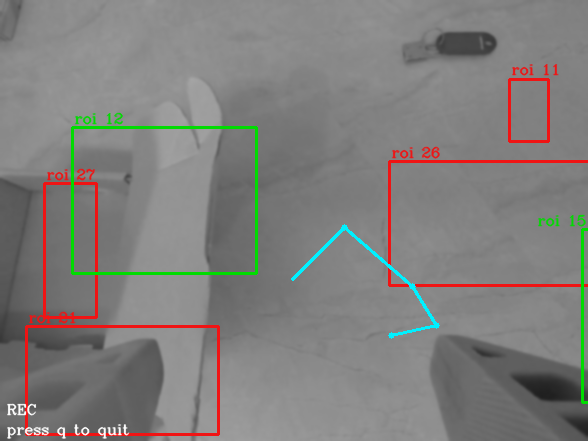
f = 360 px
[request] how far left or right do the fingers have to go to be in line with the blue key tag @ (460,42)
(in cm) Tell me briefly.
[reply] Probably 14.1 cm to the right.
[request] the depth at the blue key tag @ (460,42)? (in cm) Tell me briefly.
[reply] Around 30.2 cm.
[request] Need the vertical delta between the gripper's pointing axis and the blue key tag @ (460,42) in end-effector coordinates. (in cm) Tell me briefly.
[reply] Around 7.5 cm up, I think.
